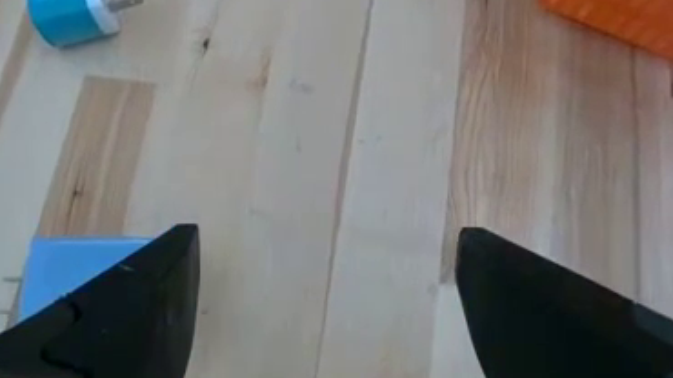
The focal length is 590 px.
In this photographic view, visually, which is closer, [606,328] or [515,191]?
[606,328]

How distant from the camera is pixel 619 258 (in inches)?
10.08

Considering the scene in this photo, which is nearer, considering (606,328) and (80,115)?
(606,328)

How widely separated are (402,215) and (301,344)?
0.226ft

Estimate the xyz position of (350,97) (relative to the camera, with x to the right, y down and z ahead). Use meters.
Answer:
(0.006, -0.043, 0.275)

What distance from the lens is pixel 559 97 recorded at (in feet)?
0.907

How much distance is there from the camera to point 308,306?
24.8cm

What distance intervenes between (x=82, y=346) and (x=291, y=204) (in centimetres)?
19.9

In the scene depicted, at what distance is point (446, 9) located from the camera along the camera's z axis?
289 mm

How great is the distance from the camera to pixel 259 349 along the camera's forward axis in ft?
0.797

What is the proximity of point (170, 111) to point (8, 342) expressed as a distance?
0.728 feet

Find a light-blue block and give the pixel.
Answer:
[79,271]

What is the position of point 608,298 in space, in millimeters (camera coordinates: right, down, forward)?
(35, 14, 81)

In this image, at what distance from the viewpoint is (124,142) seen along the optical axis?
0.877 feet

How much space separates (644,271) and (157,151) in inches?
8.38

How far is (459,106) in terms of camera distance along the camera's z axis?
0.274 metres

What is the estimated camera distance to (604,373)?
2.78 inches
